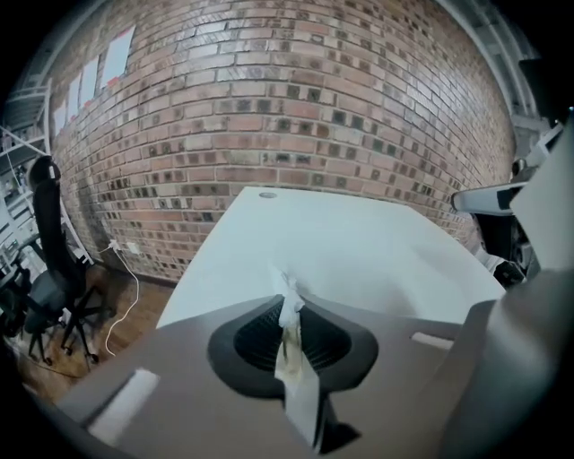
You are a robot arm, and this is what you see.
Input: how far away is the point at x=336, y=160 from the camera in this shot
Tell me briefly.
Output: Its depth is about 460 mm.
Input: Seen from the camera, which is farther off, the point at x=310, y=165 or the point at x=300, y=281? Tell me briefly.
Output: The point at x=310, y=165 is farther.
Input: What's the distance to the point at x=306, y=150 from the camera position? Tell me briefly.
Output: Roughly 437 mm.
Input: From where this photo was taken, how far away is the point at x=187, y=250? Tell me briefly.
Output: The depth is 637 mm.
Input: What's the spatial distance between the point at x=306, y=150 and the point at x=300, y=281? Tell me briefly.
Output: 447 mm or so.
